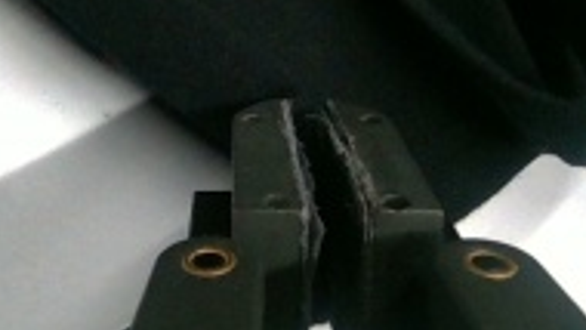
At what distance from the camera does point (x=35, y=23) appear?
10.7 centimetres

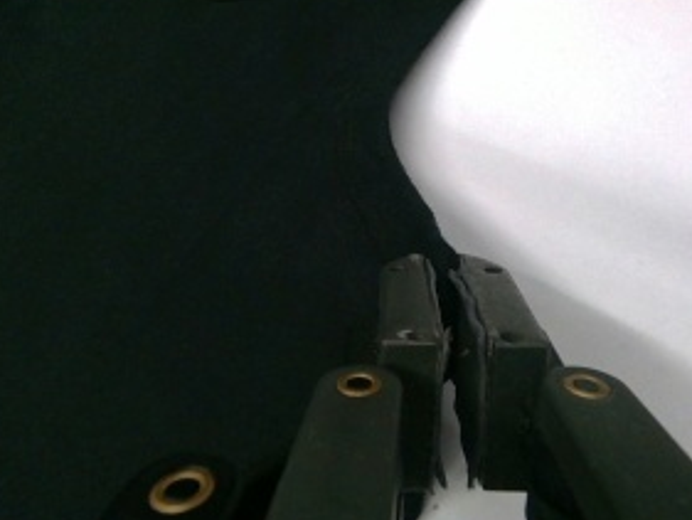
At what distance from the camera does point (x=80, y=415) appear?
14.7 centimetres

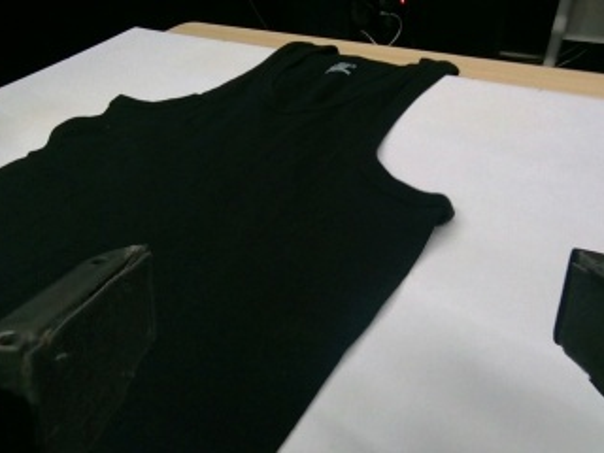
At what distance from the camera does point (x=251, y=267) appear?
24.8 centimetres

